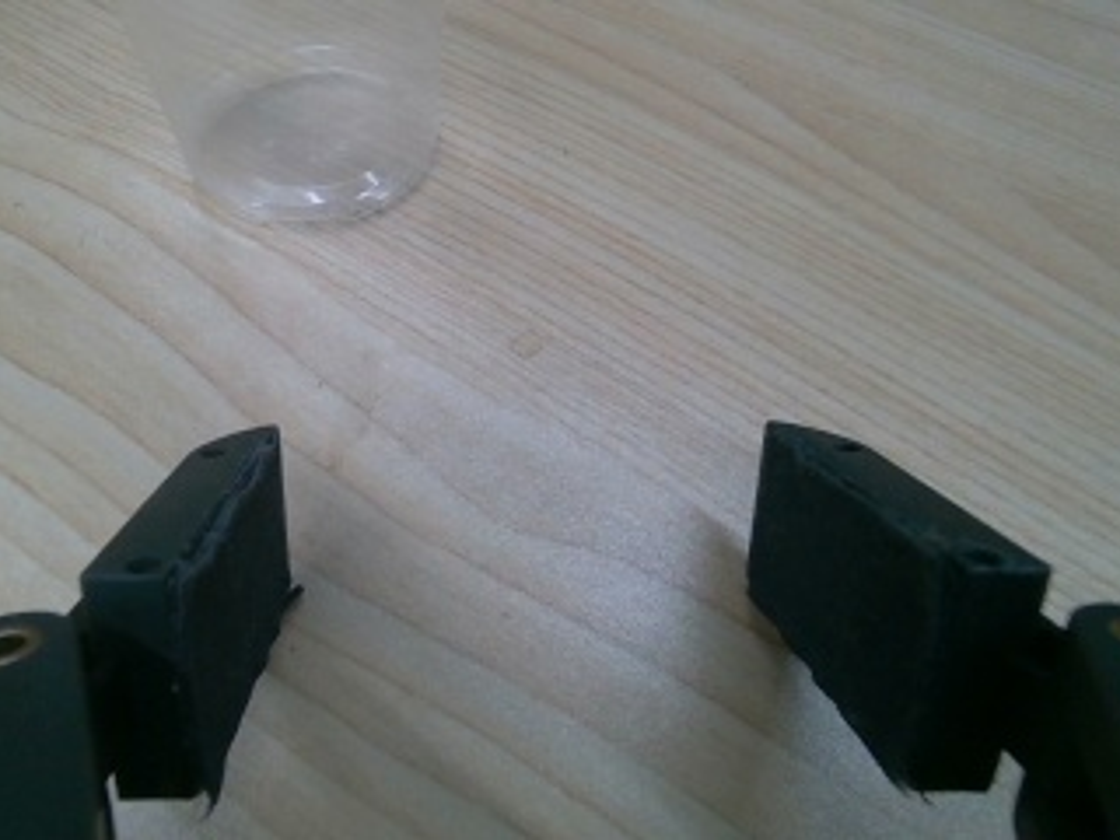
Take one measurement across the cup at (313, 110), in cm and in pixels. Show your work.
Real size ≈ 4.8 cm
Edges: (166, 110), (439, 110)
Size in the image = 439 - 166 = 273 px
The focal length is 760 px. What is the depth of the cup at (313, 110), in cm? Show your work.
Distance = focal length * real size / size in the image = 760 * 4.8 / 273 = 13.4 cm
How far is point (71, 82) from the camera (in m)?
0.164
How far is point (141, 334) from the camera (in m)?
0.129
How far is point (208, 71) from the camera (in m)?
0.121
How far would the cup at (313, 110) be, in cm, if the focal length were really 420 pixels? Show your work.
Distance = focal length * real size / size in the image = 420 * 4.8 / 273 = 7.4 cm
